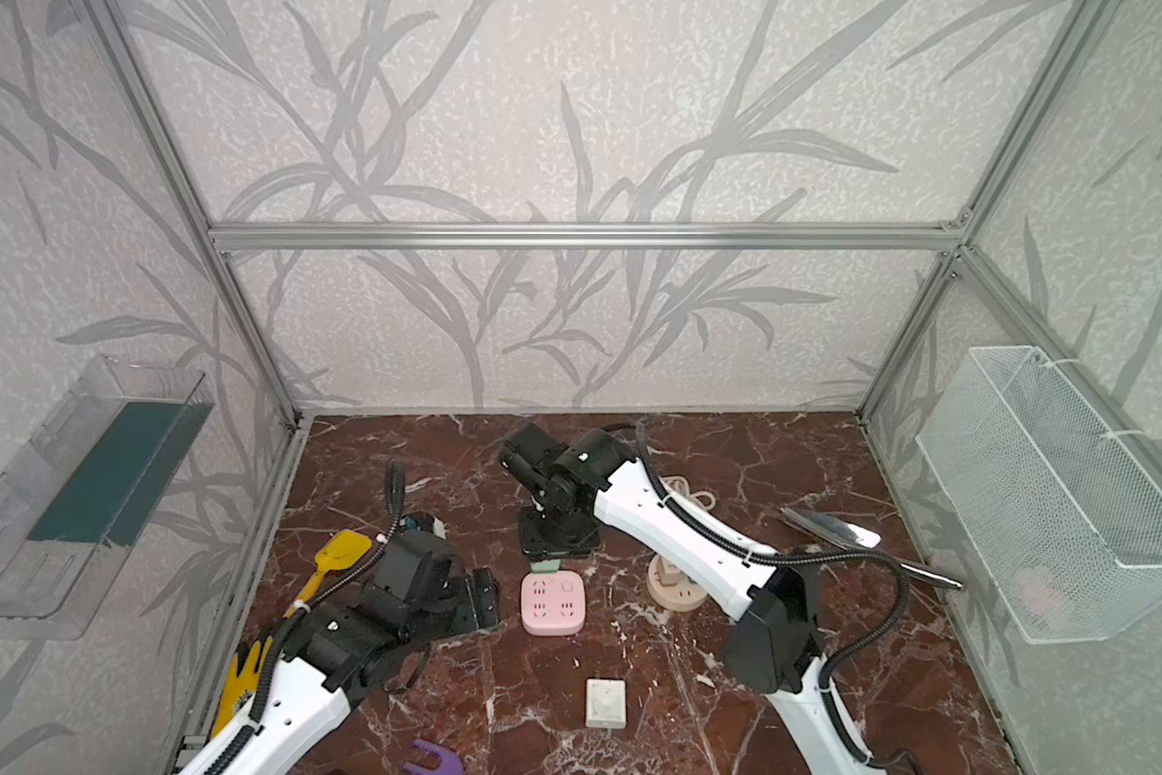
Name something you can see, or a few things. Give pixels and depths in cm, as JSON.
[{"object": "white USB charger plug", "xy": [605, 701], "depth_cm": 84.4}]
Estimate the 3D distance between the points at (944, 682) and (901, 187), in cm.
75.1
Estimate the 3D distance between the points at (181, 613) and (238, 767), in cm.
59.5
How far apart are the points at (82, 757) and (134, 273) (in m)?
0.626
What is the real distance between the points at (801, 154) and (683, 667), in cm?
78.2
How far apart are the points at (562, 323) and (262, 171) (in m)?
0.533
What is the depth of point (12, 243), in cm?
64.3
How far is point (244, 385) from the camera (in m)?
1.127
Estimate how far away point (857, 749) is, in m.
0.617
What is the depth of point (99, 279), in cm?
77.0
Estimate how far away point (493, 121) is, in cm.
85.9
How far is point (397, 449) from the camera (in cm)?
118.5
